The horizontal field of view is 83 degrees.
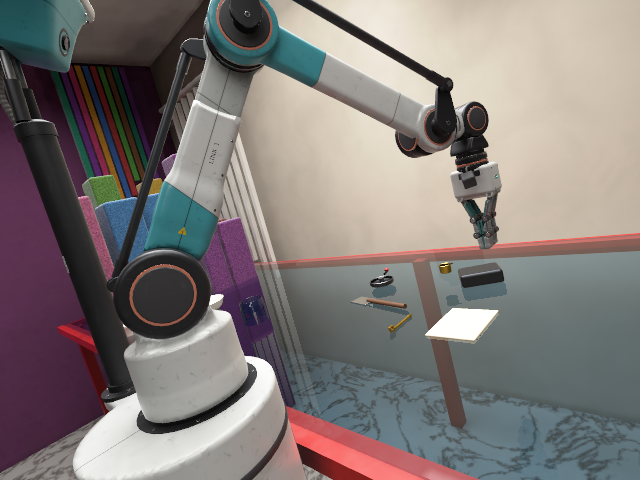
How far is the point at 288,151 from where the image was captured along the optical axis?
268.8cm

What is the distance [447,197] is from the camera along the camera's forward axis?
1956mm

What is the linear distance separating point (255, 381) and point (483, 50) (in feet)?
5.725

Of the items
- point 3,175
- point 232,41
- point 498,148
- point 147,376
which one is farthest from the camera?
point 3,175

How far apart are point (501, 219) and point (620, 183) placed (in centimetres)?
47.7

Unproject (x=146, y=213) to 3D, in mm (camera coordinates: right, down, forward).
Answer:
(-945, -144, 1980)

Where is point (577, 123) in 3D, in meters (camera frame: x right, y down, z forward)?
(1.056, -0.478, 1.491)

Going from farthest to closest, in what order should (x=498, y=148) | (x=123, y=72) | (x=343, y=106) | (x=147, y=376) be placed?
(x=123, y=72) > (x=343, y=106) > (x=498, y=148) > (x=147, y=376)

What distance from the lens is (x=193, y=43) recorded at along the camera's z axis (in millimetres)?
617

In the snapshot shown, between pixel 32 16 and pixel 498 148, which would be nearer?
pixel 32 16

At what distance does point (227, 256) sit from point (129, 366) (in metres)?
1.791

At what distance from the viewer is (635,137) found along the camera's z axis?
1.383 metres

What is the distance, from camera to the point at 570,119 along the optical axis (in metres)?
1.503

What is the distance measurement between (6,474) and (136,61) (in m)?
3.595

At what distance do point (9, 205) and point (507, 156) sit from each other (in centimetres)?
352.0

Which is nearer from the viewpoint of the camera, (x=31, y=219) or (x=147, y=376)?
(x=147, y=376)

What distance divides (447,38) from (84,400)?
3744mm

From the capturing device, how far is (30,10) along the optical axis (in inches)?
22.03

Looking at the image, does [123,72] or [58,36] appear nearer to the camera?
[58,36]

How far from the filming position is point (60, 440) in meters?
2.926

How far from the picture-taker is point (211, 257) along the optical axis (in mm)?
2211

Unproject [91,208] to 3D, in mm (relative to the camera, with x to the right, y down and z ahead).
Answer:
(-1094, -151, 1739)

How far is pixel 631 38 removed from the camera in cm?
131.7
